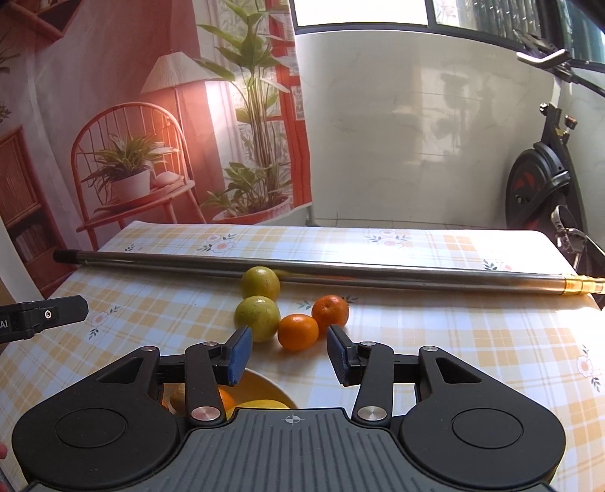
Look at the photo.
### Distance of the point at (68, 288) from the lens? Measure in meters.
0.414

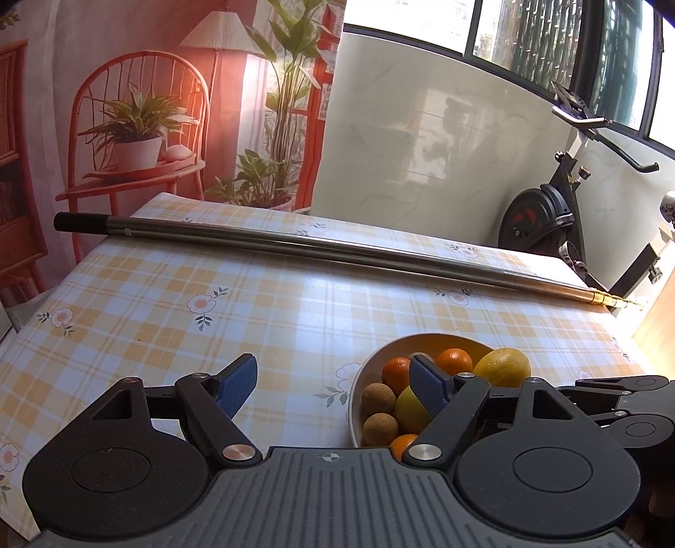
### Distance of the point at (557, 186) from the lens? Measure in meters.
1.041

